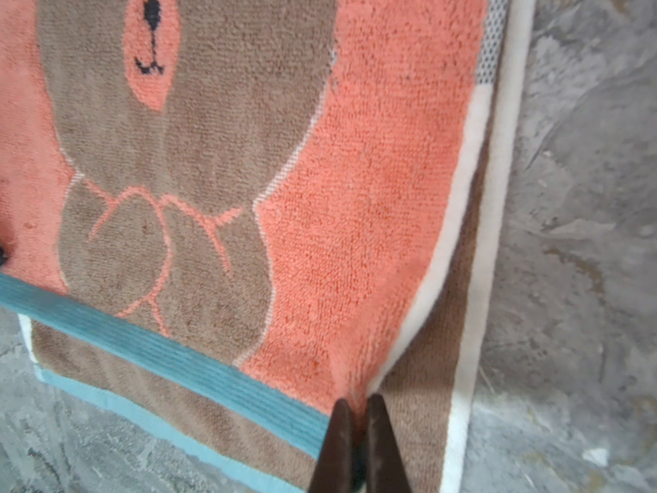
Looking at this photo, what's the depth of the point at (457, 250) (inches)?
3.7 inches
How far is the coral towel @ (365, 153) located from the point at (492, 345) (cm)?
7.0 centimeters
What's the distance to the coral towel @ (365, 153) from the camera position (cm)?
9.7 centimeters
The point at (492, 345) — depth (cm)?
9.6 centimeters
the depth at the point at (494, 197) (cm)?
8.7 centimeters
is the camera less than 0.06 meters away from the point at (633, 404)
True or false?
False
